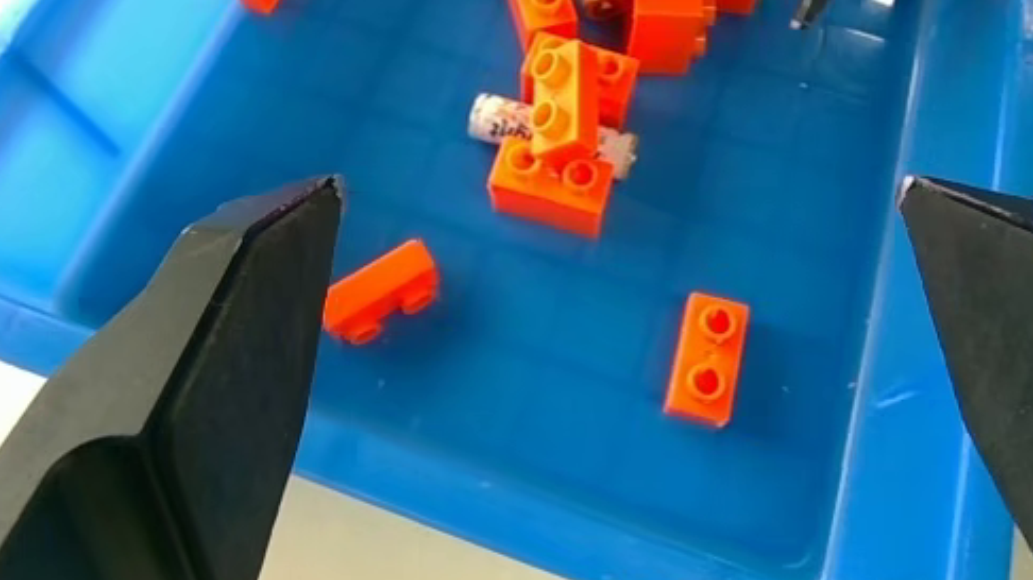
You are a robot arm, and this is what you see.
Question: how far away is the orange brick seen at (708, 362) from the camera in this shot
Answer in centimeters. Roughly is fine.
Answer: 20 centimeters from the camera.

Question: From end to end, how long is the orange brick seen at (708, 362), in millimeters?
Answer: 30 millimeters, roughly.

